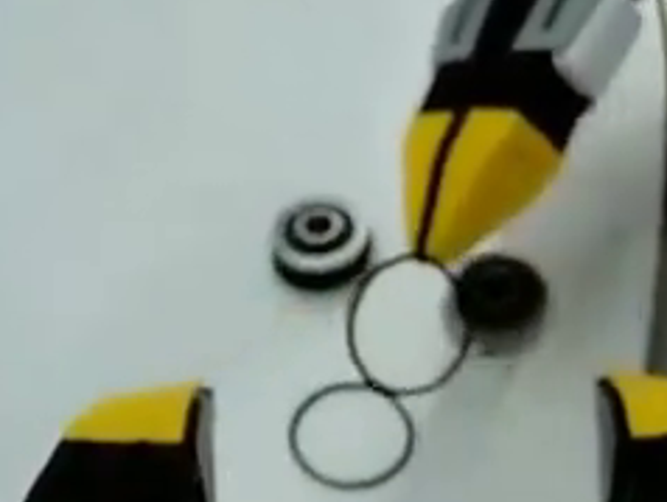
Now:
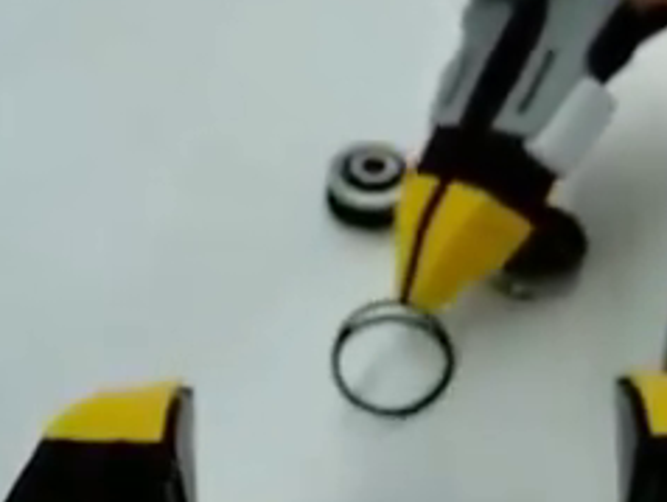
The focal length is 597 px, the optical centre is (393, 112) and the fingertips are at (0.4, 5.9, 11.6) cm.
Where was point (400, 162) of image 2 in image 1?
[347, 216]
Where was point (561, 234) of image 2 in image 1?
[519, 283]
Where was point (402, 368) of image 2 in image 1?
[366, 437]
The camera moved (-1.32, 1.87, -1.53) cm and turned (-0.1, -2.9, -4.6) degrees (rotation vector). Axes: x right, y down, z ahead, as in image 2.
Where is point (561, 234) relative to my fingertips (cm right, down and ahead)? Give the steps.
Same point in image 1: (519, 283)
Lens distortion: small
Corrected for the turn = (519, 283) rotated by (0.1, 2.9, 4.6) degrees = (537, 295)
Disparity in y = 295 - 234 = 61 px
Pixels from centre = 295 - 112 = 183 px
Depth = (focal length · move down - pixels from centre · move ahead) / disparity = (597 · 1.87 - 183 · (-1.53)) / 61 = (1116.39 - (-279.99)) / 61 = 1396.38 / 61 = 22.9 cm
Right of the camera ≈ 6.8 cm
Down from the camera ≈ 4.9 cm
From the fingertips = (right, down, depth) - fingertips = (6.8, 4.9, 22.9) - (0.4, 5.9, 11.6) = (6.4, -1.0, 11.3) cm
Would closing now pinch that exact spot? no
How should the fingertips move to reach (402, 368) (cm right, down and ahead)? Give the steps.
Same point in image 1: (366, 437)
Lens distortion: too large to triangulate
Depth by eye ≈ 20.8 cm
Right of the camera ≈ 0.3 cm
Down from the camera ≈ 9.5 cm
From the fingertips = (right, down, depth) - fingertips = (0.3, 9.5, 20.8) - (0.4, 5.9, 11.6) = (-0.1, 3.6, 9.2) cm
Would closing now pinch that exact spot? no
